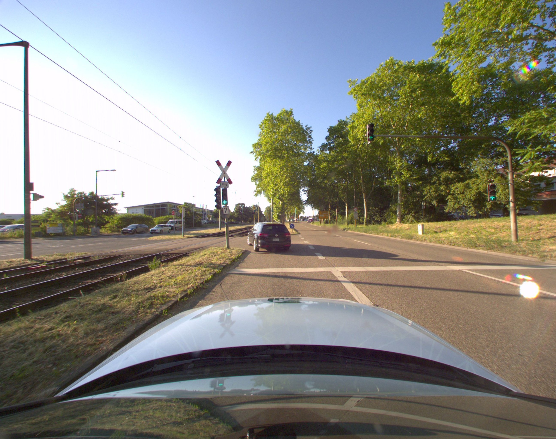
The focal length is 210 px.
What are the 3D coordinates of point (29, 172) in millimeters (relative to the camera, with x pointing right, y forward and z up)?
(-11501, 9482, 2054)

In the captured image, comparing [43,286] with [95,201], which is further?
[95,201]

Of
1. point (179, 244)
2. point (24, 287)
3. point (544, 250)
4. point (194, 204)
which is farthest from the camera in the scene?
point (194, 204)

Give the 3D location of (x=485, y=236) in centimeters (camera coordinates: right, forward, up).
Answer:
(1029, 1049, -91)

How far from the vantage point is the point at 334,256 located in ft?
28.4

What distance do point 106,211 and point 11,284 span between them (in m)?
35.4

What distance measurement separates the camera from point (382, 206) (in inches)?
1737

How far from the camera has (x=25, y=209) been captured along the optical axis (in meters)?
9.32

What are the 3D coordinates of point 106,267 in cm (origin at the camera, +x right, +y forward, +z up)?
(-621, 736, -171)

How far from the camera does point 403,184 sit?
26016 mm

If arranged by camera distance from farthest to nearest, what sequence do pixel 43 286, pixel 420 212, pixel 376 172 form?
pixel 376 172 → pixel 420 212 → pixel 43 286

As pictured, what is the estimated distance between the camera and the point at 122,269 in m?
7.58

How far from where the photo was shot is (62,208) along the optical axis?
30.9 meters

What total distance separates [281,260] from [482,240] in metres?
9.83

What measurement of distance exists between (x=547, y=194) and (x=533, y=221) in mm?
37268

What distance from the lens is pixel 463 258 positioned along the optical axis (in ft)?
26.5

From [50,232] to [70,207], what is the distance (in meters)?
5.36

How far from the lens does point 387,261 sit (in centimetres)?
753

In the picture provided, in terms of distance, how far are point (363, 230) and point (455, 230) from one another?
10.9 m

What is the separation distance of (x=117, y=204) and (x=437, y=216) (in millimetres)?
50745

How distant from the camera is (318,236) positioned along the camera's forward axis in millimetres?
20006

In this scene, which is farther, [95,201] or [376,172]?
[376,172]

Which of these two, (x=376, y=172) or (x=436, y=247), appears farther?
(x=376, y=172)
